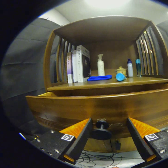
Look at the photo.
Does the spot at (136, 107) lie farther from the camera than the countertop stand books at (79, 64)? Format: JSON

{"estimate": false}

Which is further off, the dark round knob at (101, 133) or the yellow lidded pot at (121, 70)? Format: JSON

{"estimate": "yellow lidded pot"}

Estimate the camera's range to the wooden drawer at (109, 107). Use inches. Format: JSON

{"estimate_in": 4.9}

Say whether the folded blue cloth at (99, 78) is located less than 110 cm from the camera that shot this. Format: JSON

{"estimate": true}

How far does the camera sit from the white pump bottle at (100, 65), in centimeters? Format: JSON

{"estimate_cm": 48.4}

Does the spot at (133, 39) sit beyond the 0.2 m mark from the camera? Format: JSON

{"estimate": true}

